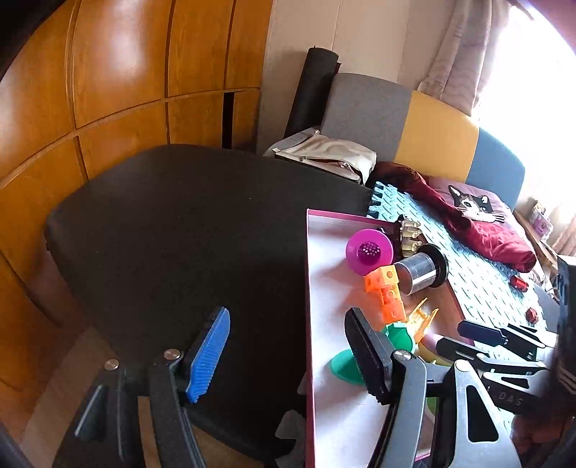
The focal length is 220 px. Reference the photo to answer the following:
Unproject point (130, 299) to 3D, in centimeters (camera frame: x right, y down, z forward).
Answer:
(-18.8, 5.8, 21.5)

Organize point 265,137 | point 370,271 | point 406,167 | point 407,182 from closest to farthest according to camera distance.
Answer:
point 370,271, point 407,182, point 406,167, point 265,137

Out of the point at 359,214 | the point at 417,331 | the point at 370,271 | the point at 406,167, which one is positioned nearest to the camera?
the point at 417,331

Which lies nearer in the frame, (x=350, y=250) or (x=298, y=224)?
(x=350, y=250)

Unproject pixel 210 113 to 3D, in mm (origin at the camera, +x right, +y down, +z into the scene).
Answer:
(-365, -669, 879)

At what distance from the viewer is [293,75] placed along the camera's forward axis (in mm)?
1038

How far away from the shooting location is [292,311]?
235 mm

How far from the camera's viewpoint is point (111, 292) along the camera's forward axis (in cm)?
21.7

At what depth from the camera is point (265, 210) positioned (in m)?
0.37

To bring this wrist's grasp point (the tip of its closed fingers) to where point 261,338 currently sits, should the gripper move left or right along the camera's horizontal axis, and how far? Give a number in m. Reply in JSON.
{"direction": "left", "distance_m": 0.024}

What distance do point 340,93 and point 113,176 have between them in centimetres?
99.6

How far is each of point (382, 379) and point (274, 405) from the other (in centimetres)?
13.5

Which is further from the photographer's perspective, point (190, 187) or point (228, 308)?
point (190, 187)

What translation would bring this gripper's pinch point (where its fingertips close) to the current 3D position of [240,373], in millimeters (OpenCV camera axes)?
(-41, 77, 47)

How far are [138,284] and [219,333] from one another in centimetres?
20.4

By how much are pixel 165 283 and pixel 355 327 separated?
0.23 m

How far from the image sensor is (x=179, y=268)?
26.1 cm

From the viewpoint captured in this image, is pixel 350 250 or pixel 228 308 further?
pixel 350 250

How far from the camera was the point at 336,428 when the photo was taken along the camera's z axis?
0.13 m

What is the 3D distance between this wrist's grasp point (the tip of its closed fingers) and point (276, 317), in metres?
0.10

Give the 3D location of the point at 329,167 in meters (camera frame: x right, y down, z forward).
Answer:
(0.121, -0.234, 0.579)

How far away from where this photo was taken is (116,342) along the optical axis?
0.567ft

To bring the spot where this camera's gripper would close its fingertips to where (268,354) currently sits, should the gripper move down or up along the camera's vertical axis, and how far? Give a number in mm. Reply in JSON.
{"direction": "down", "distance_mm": 64}

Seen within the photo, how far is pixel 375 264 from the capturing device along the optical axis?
246 millimetres

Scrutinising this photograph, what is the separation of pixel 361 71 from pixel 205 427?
1435 mm

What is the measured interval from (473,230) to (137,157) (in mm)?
924

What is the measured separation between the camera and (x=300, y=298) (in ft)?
0.81
